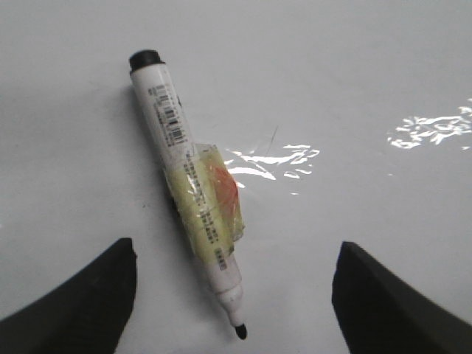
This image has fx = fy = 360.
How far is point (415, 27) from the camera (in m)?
0.199
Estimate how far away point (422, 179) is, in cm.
20.4
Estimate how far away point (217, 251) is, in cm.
15.8
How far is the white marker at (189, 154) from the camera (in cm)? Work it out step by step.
Real size ≈ 11.3 cm
Opposite edges: (150, 50), (242, 291)
Size in the image = √((242 − 150)² + (291 − 50)²) = 258 px
Depth = focal length × real size / size in the image = 360 × 11.3 / 258 = 15.8 cm
